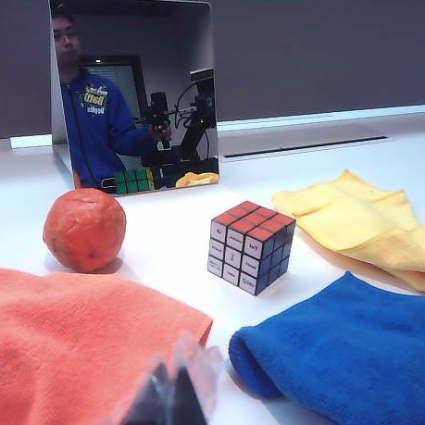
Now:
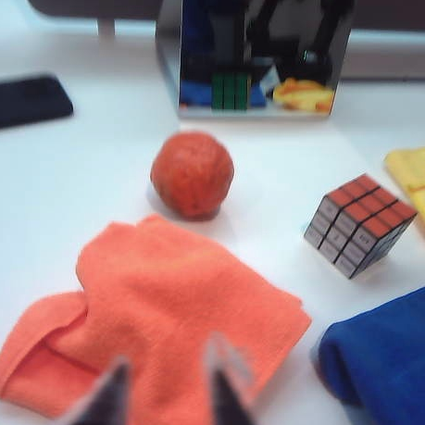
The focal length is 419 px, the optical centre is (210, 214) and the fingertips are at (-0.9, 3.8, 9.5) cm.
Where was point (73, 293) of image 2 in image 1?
out of view
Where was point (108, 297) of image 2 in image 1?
out of view
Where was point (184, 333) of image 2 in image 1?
[79, 355]
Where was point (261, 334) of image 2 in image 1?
[163, 341]
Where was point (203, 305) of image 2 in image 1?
[97, 323]
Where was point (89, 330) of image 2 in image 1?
out of view
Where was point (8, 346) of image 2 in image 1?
out of view
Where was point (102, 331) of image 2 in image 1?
out of view
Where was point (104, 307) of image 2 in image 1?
out of view
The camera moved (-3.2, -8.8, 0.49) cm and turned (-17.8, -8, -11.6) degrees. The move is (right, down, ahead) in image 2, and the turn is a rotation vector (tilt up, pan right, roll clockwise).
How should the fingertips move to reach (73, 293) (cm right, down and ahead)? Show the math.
In image 1: out of view, so can't triangulate
Estimated depth ≈ 29.7 cm
Right of the camera = (x - centre x) × depth / focal length = (73 - 210) × 29.7 / 419 = -9.7 cm
Down from the camera = (y - centre y) × depth / focal length = (293 - 214) × 29.7 / 419 = 5.6 cm
Offset = (right, down, depth) - fingertips = (-9.7, 5.6, 29.7) - (-0.9, 3.8, 9.5) = (-8.8, 1.8, 20.2) cm
Between the fingers? no
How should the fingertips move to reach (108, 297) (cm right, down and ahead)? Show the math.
In image 1: out of view, so can't triangulate
Estimated depth ≈ 25.3 cm
Right of the camera = (x - centre x) × depth / focal length = (108 - 210) × 25.3 / 419 = -6.2 cm
Down from the camera = (y - centre y) × depth / focal length = (297 - 214) × 25.3 / 419 = 5.0 cm
Offset = (right, down, depth) - fingertips = (-6.2, 5.0, 25.3) - (-0.9, 3.8, 9.5) = (-5.3, 1.2, 15.8) cm
Between the fingers? no
